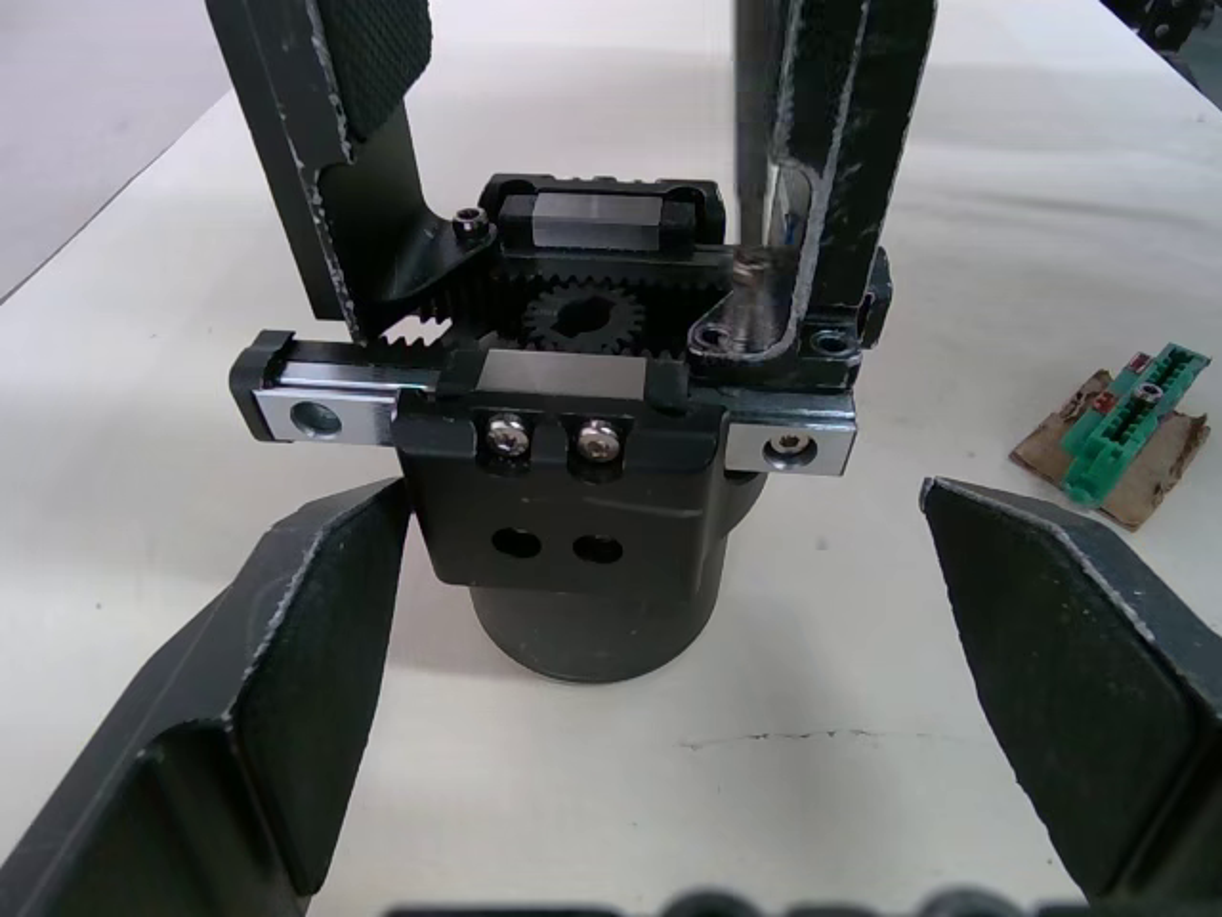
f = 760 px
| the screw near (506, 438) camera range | 8 centimeters. |
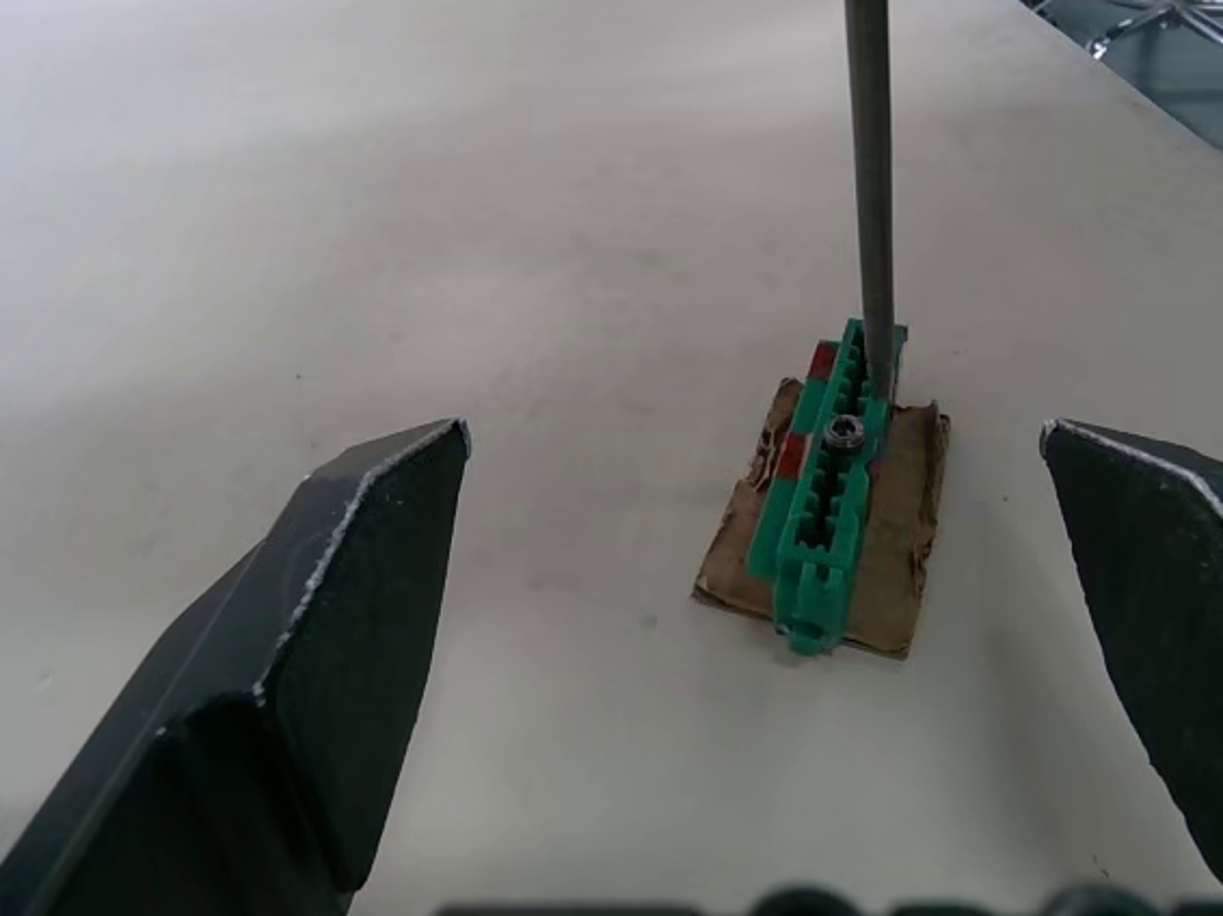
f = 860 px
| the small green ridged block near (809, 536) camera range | 10 centimeters. |
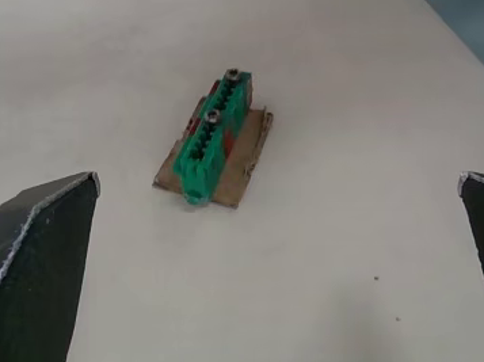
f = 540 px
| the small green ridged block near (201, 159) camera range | 16 centimeters. |
